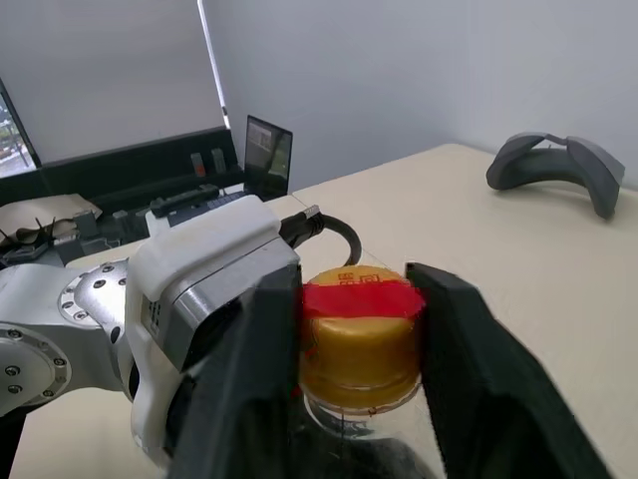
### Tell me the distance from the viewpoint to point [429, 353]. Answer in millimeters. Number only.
85

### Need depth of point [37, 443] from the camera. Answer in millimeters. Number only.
305

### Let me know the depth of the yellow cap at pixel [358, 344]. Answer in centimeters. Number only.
7.9

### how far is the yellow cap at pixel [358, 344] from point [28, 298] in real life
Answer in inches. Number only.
7.1

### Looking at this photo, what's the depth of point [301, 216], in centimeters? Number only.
14.9

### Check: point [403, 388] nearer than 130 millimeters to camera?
yes

